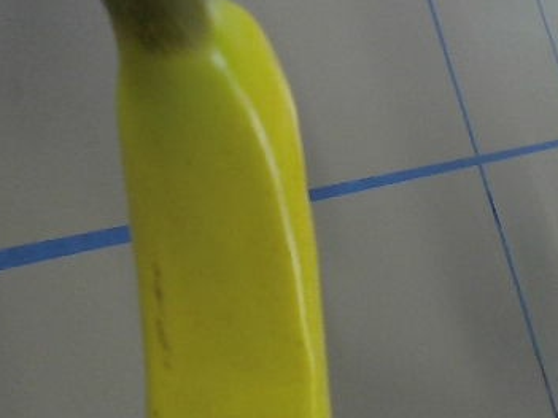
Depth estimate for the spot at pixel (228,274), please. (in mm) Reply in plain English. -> Close to 120 millimetres.
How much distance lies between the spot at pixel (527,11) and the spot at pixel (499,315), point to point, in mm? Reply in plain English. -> Straight line: 512 millimetres.
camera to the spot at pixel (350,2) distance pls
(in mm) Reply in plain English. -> It's about 694 millimetres away.
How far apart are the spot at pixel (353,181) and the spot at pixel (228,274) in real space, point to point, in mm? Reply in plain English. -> Around 511 millimetres.
